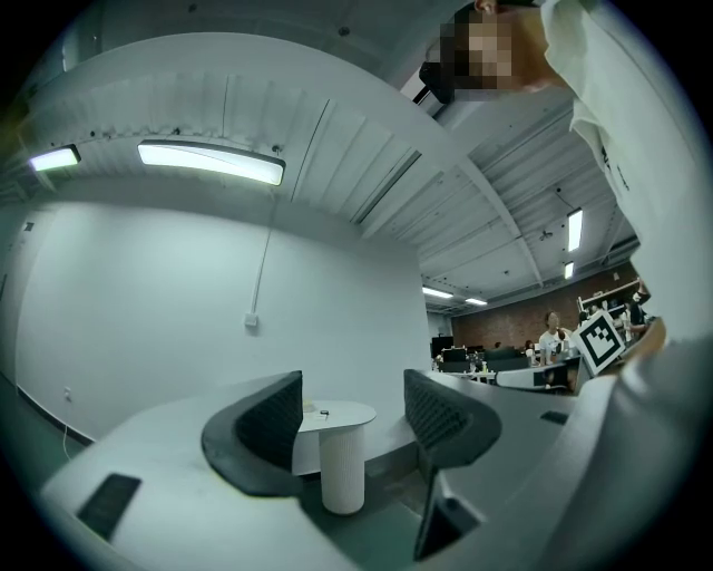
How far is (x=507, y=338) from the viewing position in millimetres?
4580

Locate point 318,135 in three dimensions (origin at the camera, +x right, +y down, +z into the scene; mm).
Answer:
(-303, -1202, 1049)

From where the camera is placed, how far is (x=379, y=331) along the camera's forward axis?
1.699 meters

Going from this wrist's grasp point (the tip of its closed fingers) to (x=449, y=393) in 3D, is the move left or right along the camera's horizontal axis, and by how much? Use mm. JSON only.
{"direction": "right", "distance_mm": 32}

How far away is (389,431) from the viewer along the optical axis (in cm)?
137.7

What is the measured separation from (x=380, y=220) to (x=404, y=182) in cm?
46.4

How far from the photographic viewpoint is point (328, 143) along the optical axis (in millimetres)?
1130

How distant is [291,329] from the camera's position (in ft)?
4.238

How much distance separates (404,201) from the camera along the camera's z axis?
1.479m

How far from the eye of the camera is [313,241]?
1665mm

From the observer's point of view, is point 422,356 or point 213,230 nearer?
point 213,230

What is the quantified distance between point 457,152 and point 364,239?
1.340m

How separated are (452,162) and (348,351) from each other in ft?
5.977

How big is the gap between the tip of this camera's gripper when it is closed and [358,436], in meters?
1.041

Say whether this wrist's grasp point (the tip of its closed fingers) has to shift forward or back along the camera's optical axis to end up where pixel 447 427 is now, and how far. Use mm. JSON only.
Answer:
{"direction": "back", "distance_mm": 59}

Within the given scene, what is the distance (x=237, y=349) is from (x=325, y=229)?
4.701ft

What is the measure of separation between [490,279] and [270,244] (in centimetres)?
491.1

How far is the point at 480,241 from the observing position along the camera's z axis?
233.0 centimetres

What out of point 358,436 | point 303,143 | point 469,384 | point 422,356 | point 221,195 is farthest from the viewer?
point 422,356

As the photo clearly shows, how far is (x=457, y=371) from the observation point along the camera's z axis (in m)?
3.291

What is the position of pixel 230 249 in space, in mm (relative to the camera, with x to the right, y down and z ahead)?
(-1080, -324, 1225)

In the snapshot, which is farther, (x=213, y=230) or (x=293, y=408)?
(x=213, y=230)

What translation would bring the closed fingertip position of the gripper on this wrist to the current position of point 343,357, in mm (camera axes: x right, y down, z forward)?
(-121, 573, 1316)

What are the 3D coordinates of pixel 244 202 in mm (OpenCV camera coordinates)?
(-1124, -853, 1406)

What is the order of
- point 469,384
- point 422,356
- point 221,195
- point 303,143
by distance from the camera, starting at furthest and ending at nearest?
point 422,356 > point 221,195 > point 303,143 > point 469,384

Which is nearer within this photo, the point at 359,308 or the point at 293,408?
the point at 293,408

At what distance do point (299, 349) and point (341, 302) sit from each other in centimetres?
57.5
